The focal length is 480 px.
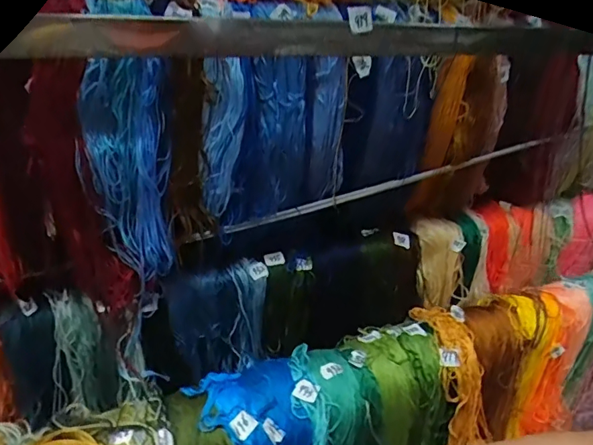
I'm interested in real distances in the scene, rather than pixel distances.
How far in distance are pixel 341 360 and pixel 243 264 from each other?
17.5 centimetres

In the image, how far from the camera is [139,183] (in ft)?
1.60

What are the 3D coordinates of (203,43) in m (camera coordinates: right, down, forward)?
(-0.089, -0.171, 0.462)

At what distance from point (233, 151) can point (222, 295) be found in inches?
7.08

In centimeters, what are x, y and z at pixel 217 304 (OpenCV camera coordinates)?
(-9.6, 9.9, 58.5)

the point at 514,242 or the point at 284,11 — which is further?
the point at 514,242

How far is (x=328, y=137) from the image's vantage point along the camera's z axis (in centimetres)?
57.5

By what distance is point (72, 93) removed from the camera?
0.44 m

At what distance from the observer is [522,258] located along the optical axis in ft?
2.59

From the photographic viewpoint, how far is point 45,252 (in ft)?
1.55

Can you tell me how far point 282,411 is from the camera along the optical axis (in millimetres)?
450

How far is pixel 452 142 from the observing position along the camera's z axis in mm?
682

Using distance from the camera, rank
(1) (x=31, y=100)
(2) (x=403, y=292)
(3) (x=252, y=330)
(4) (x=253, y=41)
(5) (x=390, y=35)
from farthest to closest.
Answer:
(2) (x=403, y=292)
(3) (x=252, y=330)
(5) (x=390, y=35)
(4) (x=253, y=41)
(1) (x=31, y=100)

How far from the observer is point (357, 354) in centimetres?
51.4

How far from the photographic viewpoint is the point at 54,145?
0.45 metres

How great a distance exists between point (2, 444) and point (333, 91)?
46.1cm

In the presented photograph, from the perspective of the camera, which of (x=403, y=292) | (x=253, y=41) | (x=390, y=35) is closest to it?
(x=253, y=41)

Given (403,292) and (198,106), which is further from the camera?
(403,292)

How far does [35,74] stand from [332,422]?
0.41 metres

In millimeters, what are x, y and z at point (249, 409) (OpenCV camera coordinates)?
(-44, 173, 448)

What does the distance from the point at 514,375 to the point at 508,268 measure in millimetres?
250

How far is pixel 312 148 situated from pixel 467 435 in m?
0.38
